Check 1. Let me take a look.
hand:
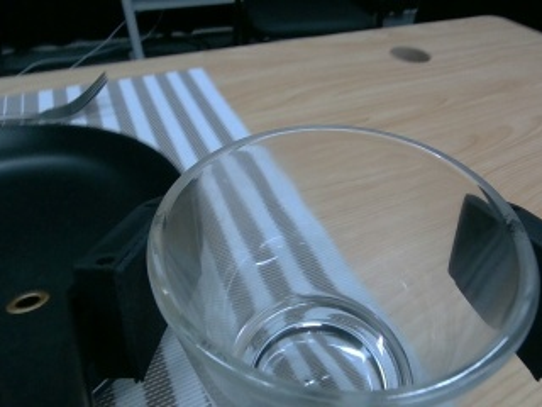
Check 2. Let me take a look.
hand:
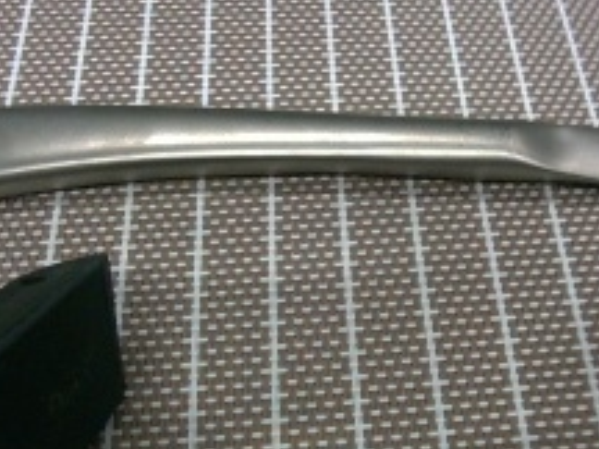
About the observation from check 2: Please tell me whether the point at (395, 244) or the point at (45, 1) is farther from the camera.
The point at (45, 1).
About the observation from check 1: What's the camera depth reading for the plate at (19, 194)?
9.2 inches.
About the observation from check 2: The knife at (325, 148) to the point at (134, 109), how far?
1.4 inches.
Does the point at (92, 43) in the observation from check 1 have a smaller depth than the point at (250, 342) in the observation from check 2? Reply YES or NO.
NO.
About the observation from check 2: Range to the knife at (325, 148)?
4.3 inches.
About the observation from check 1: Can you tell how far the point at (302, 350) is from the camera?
5.3 inches.
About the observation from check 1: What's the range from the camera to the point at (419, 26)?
19.8 inches.
